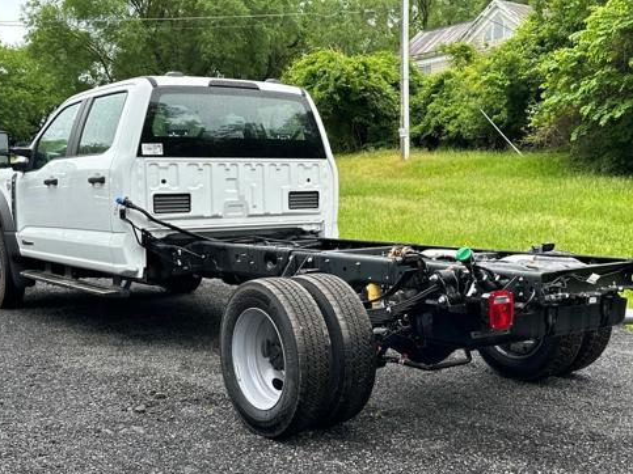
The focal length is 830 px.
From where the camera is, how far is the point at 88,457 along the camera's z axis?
411 centimetres

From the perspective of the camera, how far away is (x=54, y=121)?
7631 millimetres

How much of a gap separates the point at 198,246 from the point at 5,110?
217 ft

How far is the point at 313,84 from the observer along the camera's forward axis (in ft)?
120

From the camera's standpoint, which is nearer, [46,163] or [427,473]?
[427,473]

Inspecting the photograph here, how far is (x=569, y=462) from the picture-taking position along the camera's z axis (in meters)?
4.01

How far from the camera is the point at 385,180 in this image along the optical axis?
26.0 meters

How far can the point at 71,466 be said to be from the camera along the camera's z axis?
13.1ft

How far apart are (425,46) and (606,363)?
54120mm

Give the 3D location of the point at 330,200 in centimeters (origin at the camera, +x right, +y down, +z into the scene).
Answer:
(12, -31, 717)

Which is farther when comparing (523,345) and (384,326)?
(523,345)

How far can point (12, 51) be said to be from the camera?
2784 inches

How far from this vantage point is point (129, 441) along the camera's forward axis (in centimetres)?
433

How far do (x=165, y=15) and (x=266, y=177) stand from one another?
4563 centimetres

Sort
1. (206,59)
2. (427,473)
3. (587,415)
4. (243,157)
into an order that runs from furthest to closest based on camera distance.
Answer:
(206,59) > (243,157) > (587,415) > (427,473)

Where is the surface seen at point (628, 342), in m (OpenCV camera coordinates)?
(2.55, 0.86, 6.77)

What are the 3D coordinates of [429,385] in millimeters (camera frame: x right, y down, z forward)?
(740, 977, 5423)

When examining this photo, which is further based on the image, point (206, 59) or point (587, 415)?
point (206, 59)

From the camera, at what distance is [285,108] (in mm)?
6946

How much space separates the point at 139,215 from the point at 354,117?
32.0 m

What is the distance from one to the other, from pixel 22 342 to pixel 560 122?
20.8 metres

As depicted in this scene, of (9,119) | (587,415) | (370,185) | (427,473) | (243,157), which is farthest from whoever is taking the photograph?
(9,119)

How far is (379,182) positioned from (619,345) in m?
18.7
